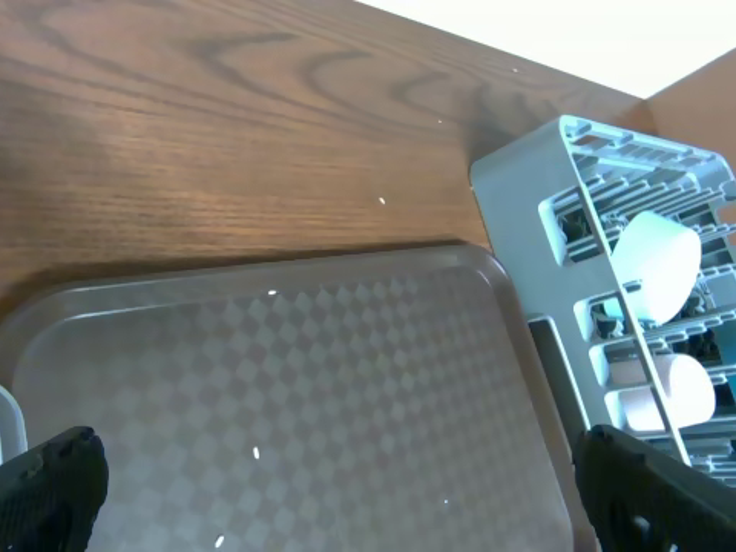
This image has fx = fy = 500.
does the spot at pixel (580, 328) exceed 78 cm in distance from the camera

no

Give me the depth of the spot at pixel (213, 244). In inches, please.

roughly 12.4 in

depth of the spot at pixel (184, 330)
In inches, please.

roughly 11.1 in

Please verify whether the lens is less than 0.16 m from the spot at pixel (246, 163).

no

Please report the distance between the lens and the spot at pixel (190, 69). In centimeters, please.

roughly 34.9 cm

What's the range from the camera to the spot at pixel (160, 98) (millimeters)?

roughly 326 mm

